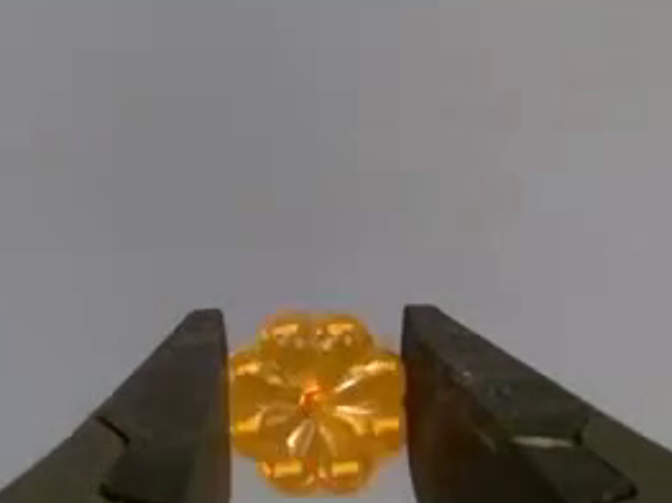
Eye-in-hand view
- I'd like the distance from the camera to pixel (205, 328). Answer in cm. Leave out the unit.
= 9.8
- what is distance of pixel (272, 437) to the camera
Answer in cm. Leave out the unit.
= 9.9
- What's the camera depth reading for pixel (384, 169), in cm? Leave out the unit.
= 15.6
